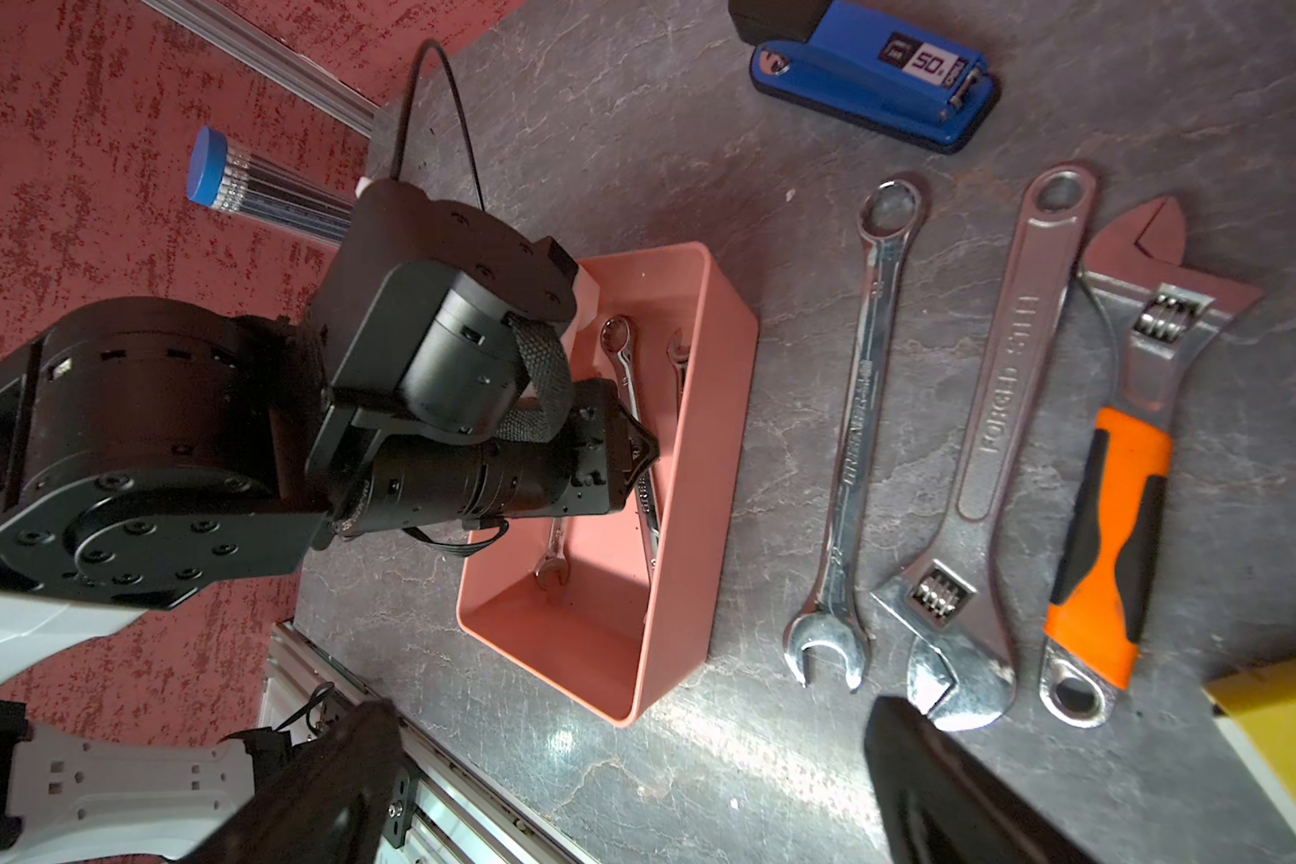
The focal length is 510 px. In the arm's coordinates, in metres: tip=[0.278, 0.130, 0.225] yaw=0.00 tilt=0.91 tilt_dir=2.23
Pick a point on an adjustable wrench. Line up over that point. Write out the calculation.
Adjustable wrench: at (941, 597)
Spot straight below the gripper: (888, 625)
Offset right in the picture ≈ 0.027 m
Offset up in the picture ≈ 0.015 m
Picture right, in the arm's axes = (cos(yaw), sin(yaw)) = (cos(0.00), sin(0.00)) = (1.000, 0.000)
Picture up, in the arm's axes = (-sin(yaw), cos(yaw)) = (0.000, 1.000)
Move = offset right × picture right + offset up × picture up = 0.027 × (1.000, 0.000) + 0.015 × (0.000, 1.000) = (0.027, 0.015) m
New position = tip + move = (0.278, 0.130) + (0.027, 0.015) = (0.305, 0.145) m
Distance to move = √(0.027² + 0.015²) = 0.031 m
Lined up to begin with (within 0.02 m)? 0.031 ≥ 0.02, so no
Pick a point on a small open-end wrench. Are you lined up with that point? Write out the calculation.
Small open-end wrench: at (825, 622)
Spot straight below the gripper: (888, 625)
Offset right in the picture ≈ -0.029 m
Offset up in the picture ≈ 0.000 m
Picture right, in the arm's axes = (cos(yaw), sin(yaw)) = (cos(0.00), sin(0.00)) = (1.000, 0.000)
Picture up, in the arm's axes = (-sin(yaw), cos(yaw)) = (0.000, 1.000)
Move = offset right × picture right + offset up × picture up = -0.029 × (1.000, 0.000) + 0.000 × (0.000, 1.000) = (-0.029, 0.000) m
New position = tip + move = (0.278, 0.130) + (-0.029, 0.000) = (0.249, 0.130) m
Distance to move = √((-0.029)² + 0.000²) = 0.029 m
Lined up (within 0.02 m)? 0.029 ≥ 0.02, so no
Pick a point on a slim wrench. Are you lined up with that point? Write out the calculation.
Slim wrench: at (620, 324)
Spot straight below the gripper: (888, 625)
Offset right in the picture ≈ -0.161 m
Offset up in the picture ≈ 0.193 m
Picture right, in the arm's axes = (cos(yaw), sin(yaw)) = (cos(0.00), sin(0.00)) = (1.000, 0.000)
Picture up, in the arm's axes = (-sin(yaw), cos(yaw)) = (0.000, 1.000)
Move = offset right × picture right + offset up × picture up = -0.161 × (1.000, 0.000) + 0.193 × (0.000, 1.000) = (-0.161, 0.193) m
New position = tip + move = (0.278, 0.130) + (-0.161, 0.193) = (0.117, 0.323) m
Distance to move = √((-0.161)² + 0.193²) = 0.251 m
Lined up (within 0.02 m)? 0.251 ≥ 0.02, so no
